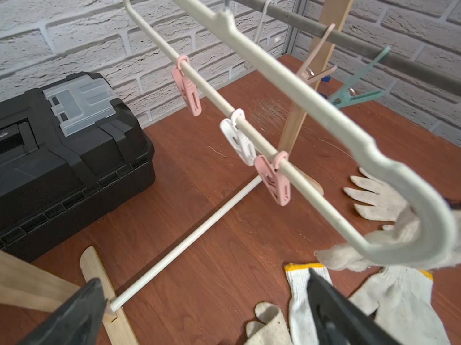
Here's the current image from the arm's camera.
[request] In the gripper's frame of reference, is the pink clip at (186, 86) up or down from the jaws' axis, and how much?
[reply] up: 6.2 centimeters
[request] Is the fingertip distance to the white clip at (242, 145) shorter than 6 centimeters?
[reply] no
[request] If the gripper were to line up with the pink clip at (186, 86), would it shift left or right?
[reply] left
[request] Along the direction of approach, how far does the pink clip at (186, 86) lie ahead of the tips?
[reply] 14.4 centimeters
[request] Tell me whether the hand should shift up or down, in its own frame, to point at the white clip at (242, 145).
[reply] up
